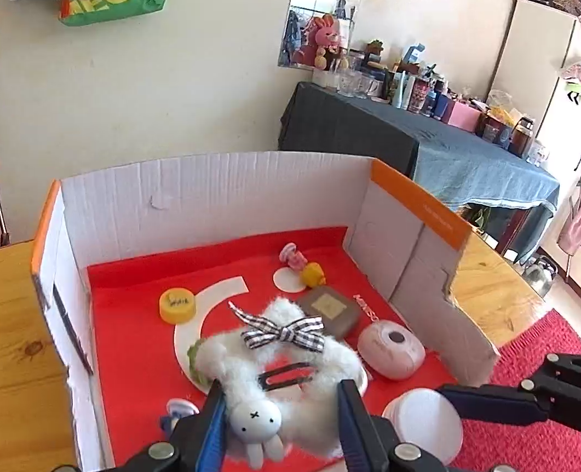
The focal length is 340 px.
Using depth, how far is point x=116, y=422 from point x=534, y=179? Report lengths in m. -> about 1.566 m
Using depth, how far is point x=439, y=138 from point x=438, y=180? Report lengths in m. -> about 0.143 m
Using depth, how far is point x=359, y=415 from point x=526, y=248? Report lengths in m. -> about 1.877 m
Does the camera see point x=438, y=180 at a greater distance than point x=359, y=415? Write 1 for yes and 0 for no. -> 1
Point x=526, y=248 is it farther from camera than point x=439, y=138? Write 1 for yes and 0 for no. -> 1
Ranking point x=116, y=422 and point x=534, y=179 by distance from the camera, which comes out farther? -> point x=534, y=179
Find the distance between point x=431, y=36 and the camera. Report lengths in m. -> about 1.322 m
